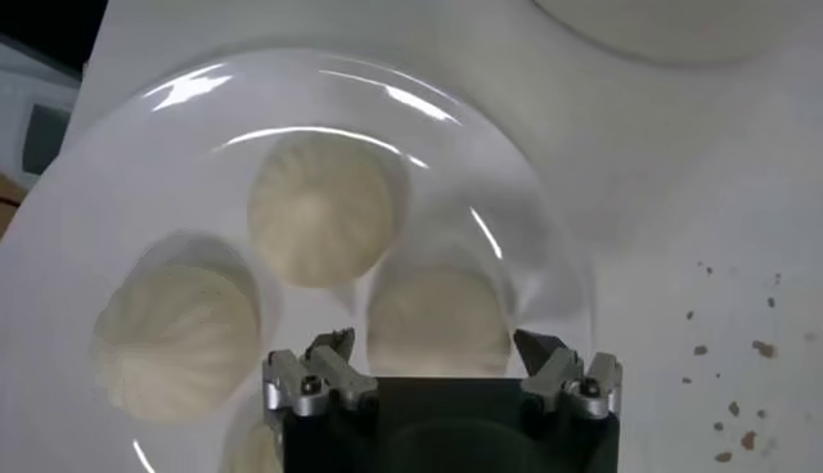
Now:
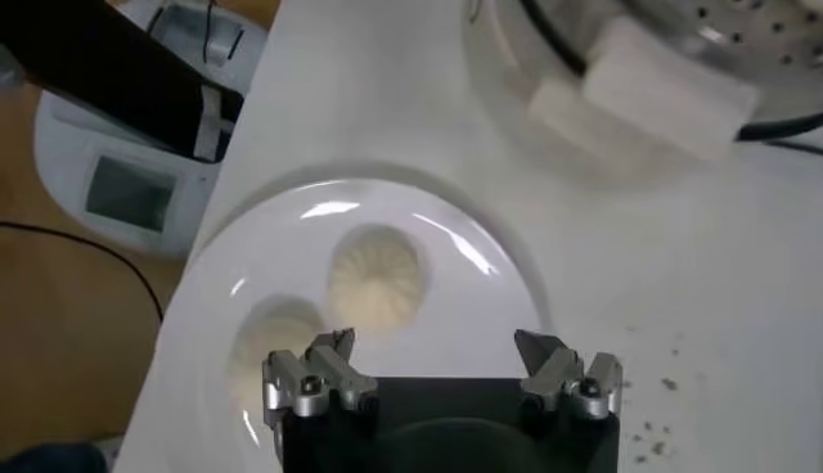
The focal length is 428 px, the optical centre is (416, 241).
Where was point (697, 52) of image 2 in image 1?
out of view
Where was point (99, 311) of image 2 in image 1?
hidden
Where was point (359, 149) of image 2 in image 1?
[291, 22]
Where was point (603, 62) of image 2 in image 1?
out of view
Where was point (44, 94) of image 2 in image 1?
out of view
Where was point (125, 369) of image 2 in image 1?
hidden
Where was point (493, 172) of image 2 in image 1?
[487, 47]
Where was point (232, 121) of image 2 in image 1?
hidden
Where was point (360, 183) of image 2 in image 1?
[288, 60]
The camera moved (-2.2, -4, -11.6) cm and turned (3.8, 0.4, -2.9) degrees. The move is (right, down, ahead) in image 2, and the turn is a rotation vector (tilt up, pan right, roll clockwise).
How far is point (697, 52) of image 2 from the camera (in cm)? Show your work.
Match in image 1: out of view, so can't triangulate
Depth ≈ 20.3 cm
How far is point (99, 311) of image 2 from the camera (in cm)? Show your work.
Match in image 1: hidden, so can't triangulate
Depth ≈ 107.3 cm
